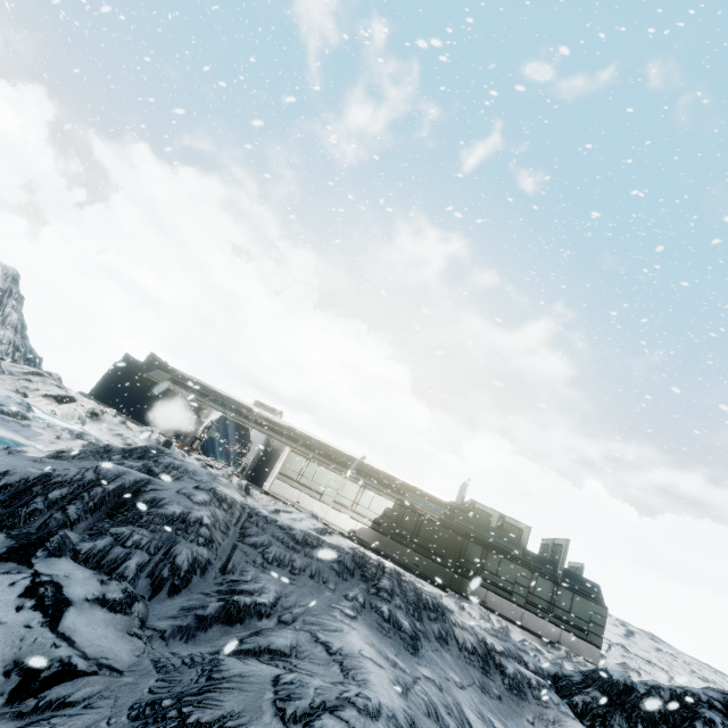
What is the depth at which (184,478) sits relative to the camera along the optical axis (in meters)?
6.19

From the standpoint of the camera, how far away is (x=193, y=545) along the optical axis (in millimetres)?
4496

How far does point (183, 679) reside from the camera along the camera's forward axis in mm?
2666

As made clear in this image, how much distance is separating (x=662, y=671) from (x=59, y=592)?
3581 centimetres

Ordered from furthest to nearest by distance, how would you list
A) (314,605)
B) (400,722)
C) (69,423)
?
(69,423), (314,605), (400,722)

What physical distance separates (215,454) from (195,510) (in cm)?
2927

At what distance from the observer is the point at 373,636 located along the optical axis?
4.44m

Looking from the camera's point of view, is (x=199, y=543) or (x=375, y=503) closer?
(x=199, y=543)

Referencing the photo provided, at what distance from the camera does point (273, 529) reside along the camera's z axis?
582cm

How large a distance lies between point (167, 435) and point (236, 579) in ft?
68.6

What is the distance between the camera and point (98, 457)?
6.86 m

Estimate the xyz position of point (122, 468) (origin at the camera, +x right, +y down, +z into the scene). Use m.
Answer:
(-3.52, 1.52, 5.30)

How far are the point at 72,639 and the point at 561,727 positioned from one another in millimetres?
6251

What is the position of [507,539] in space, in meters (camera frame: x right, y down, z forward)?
(7.59, 9.26, 19.19)

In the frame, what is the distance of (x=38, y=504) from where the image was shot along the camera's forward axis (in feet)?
13.5

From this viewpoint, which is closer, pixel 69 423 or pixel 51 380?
pixel 69 423

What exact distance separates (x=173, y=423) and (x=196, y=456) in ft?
10.8

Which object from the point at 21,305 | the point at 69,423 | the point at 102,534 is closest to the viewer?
the point at 102,534

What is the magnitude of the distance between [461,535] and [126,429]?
18.1m

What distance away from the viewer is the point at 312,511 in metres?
18.5

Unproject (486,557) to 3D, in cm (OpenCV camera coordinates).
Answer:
(633, 1003, 1883)

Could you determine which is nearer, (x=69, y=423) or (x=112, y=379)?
(x=69, y=423)

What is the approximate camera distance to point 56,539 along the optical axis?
3.62 meters
